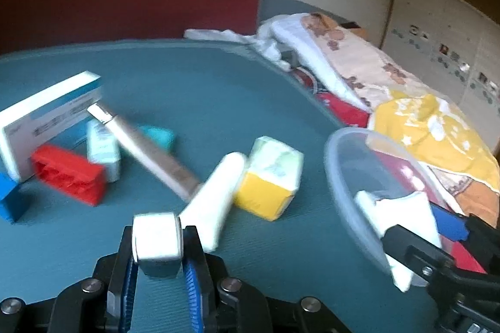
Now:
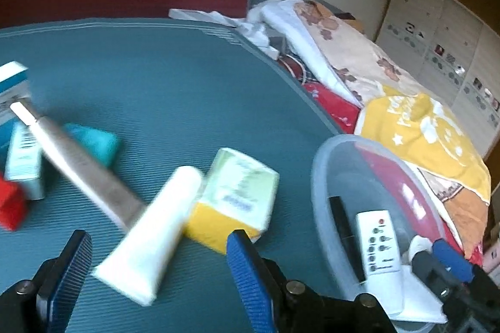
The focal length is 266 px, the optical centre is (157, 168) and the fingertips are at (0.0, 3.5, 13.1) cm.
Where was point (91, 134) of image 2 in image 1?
[152, 131]
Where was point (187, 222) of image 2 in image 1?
[237, 191]
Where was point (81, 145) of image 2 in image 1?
[147, 139]
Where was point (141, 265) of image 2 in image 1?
[206, 222]
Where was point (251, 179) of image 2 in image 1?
[283, 156]
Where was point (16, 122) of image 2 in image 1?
[91, 120]
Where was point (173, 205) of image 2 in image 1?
[225, 181]
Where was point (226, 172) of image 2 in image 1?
[264, 153]
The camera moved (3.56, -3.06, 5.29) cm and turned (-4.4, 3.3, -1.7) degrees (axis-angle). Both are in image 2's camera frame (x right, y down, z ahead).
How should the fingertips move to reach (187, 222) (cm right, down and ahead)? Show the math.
Match in image 1: (237, 191)
Lens distortion: small
Corrected for the turn = (237, 191) rotated by (4.4, -3.3, 1.7) degrees = (220, 172)
Parallax in y = 172 − 222 = -50 px
Pixels from centre = 172 − 168 = 4 px
Depth = (focal length × move down − pixels from centre × move ahead) / parallax = (266 × (-3.06) − 4 × 5.29) / (-50) = (-813.96 − 21.16) / (-50) = -835.12 / (-50) = 16.7 cm
Right of the camera = (x − centre x) × depth / focal length = (187 − 157) × 16.7 / 266 = 1.9 cm
Down from the camera = (y − centre y) × depth / focal length = (222 − 168) × 16.7 / 266 = 3.4 cm
From the fingertips = (right, down, depth) − fingertips = (1.9, 3.4, 16.7) − (0.0, 3.5, 13.1) = (1.9, -0.1, 3.6) cm
Between the fingers? no
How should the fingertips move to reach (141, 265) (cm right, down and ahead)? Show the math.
Match in image 1: (206, 222)
Lens distortion: small
Corrected for the turn = (206, 222) rotated by (4.4, -3.3, 1.7) degrees = (189, 202)
Parallax in y = 202 − 265 = -63 px
Pixels from centre = 202 − 168 = 34 px
Depth = (focal length × move down − pixels from centre × move ahead) / parallax = (266 × (-3.06) − 34 × 5.29) / (-63) = (-813.96 − 179.86) / (-63) = -993.82 / (-63) = 15.8 cm
Right of the camera ≈ -1.0 cm
Down from the camera ≈ 6.0 cm
From the fingertips = (right, down, depth) − fingertips = (-1.0, 6.0, 15.8) − (0.0, 3.5, 13.1) = (-1.0, 2.5, 2.7) cm
Between the fingers? no
